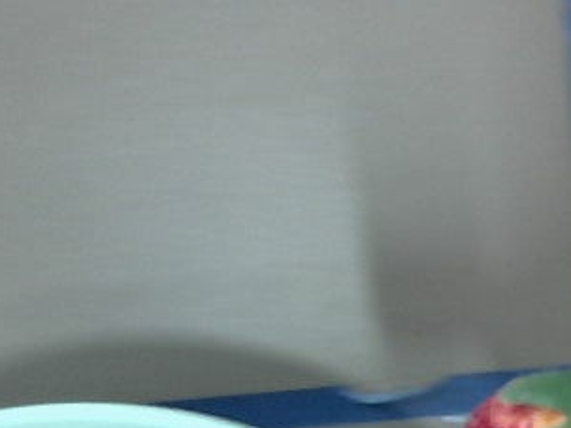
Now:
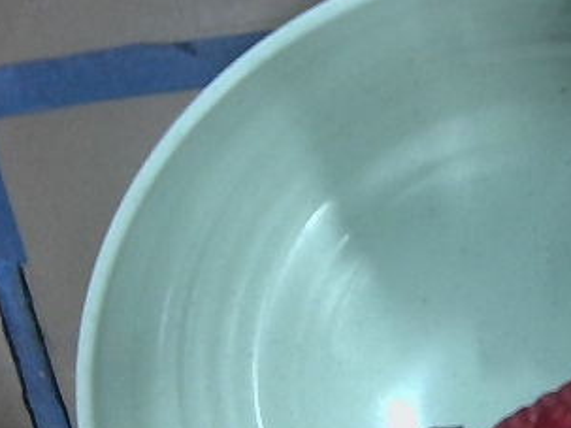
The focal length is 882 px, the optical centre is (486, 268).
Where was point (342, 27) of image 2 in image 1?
out of view
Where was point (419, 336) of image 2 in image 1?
out of view
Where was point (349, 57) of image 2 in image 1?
out of view
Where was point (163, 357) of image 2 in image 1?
out of view
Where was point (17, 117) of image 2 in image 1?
out of view
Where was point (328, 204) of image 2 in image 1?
out of view
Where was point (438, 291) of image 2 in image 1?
out of view
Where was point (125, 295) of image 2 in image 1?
out of view
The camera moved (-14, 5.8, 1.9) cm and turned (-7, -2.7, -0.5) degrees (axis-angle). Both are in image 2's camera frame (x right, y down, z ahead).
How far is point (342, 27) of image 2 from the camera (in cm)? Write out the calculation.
Same point in image 1: out of view, so can't triangulate
Depth by eye: about 15.7 cm
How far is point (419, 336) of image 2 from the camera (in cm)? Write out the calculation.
Same point in image 1: out of view, so can't triangulate
Depth by eye: about 19.5 cm
